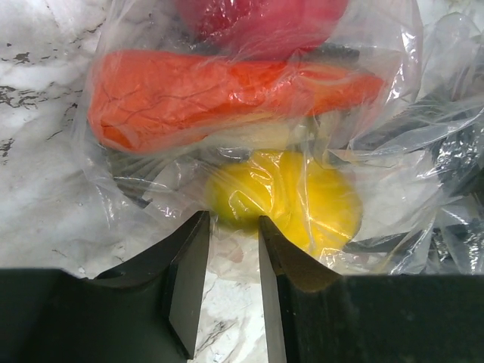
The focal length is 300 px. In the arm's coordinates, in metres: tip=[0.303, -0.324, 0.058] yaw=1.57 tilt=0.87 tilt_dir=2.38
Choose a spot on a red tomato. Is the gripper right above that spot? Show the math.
Red tomato: at (259, 29)
Spot straight below the gripper: (225, 219)
Error right in the picture: about 0.027 m
Error up in the picture: about 0.093 m
Picture right, in the arm's axes = (cos(yaw), sin(yaw)) = (cos(1.57), sin(1.57)) = (0.001, 1.000)
Picture up, in the arm's axes = (-sin(yaw), cos(yaw)) = (-1.000, 0.001)
Move = error right * picture right + error up * picture up = 0.027 * (0.001, 1.000) + 0.093 * (-1.000, 0.001) = (-0.093, 0.027) m
New position = tip + move = (0.303, -0.324) + (-0.093, 0.027) = (0.210, -0.297) m
Length of the move = sqrt((-0.093)^2 + 0.027^2) = 0.097 m
Lined up (within 0.02 m)? 0.097 >= 0.02, so no
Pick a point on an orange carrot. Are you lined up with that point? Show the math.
Orange carrot: at (159, 101)
Spot straight below the gripper: (225, 219)
Error right in the picture: about -0.034 m
Error up in the picture: about 0.059 m
Picture right, in the arm's axes = (cos(yaw), sin(yaw)) = (cos(1.57), sin(1.57)) = (0.001, 1.000)
Picture up, in the arm's axes = (-sin(yaw), cos(yaw)) = (-1.000, 0.001)
Move = error right * picture right + error up * picture up = -0.034 * (0.001, 1.000) + 0.059 * (-1.000, 0.001) = (-0.059, -0.034) m
New position = tip + move = (0.303, -0.324) + (-0.059, -0.034) = (0.244, -0.358) m
Length of the move = sqrt((-0.059)^2 + (-0.034)^2) = 0.068 m
Lined up (within 0.02 m)? 0.068 >= 0.02, so no
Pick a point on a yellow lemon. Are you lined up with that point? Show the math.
Yellow lemon: at (308, 198)
Spot straight below the gripper: (225, 219)
Error right in the picture: about 0.041 m
Error up in the picture: about 0.008 m
Picture right, in the arm's axes = (cos(yaw), sin(yaw)) = (cos(1.57), sin(1.57)) = (0.001, 1.000)
Picture up, in the arm's axes = (-sin(yaw), cos(yaw)) = (-1.000, 0.001)
Move = error right * picture right + error up * picture up = 0.041 * (0.001, 1.000) + 0.008 * (-1.000, 0.001) = (-0.008, 0.041) m
New position = tip + move = (0.303, -0.324) + (-0.008, 0.041) = (0.295, -0.283) m
Length of the move = sqrt((-0.008)^2 + 0.041^2) = 0.042 m
Lined up (within 0.02 m)? 0.042 >= 0.02, so no
